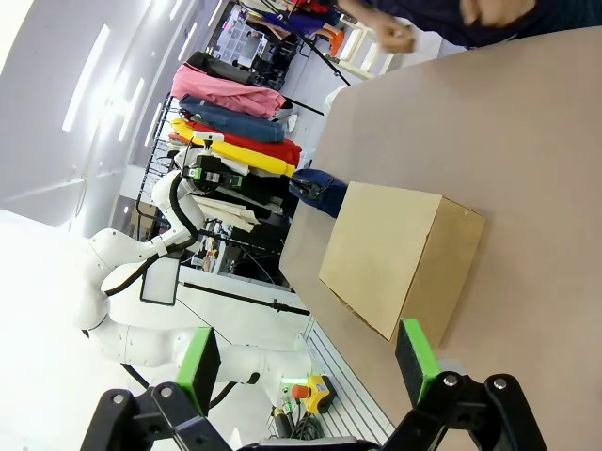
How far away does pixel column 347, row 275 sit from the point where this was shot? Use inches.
20.2 in.
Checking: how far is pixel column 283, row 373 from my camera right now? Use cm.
91.1 cm.
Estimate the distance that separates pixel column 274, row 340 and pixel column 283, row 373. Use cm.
38.4 cm.
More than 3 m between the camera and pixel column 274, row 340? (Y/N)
N.
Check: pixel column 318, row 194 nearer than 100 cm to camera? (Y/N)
Y.
